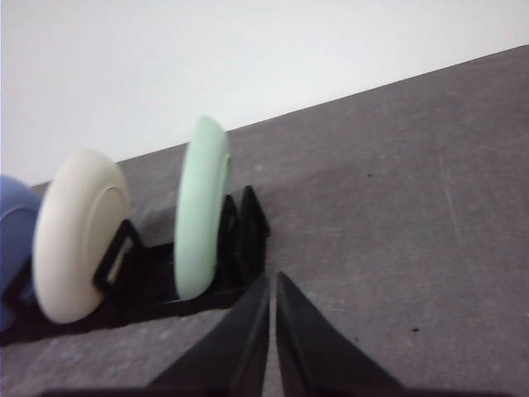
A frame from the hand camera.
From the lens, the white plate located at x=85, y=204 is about 37.6 cm away.
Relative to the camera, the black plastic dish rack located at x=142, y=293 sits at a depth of 46.8 cm.
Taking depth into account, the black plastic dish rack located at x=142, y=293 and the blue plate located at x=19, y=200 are 19.3 cm apart.
